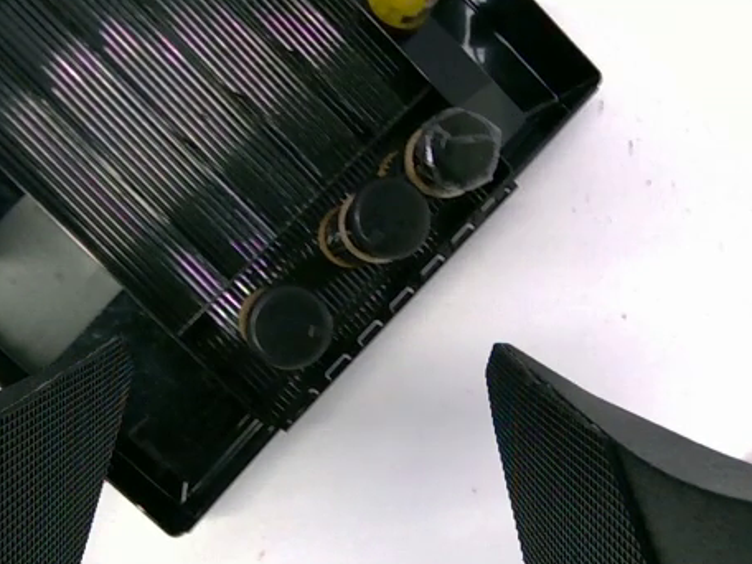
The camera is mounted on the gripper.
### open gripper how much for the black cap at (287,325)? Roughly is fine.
41mm.

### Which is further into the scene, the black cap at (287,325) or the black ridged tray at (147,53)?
The black ridged tray.

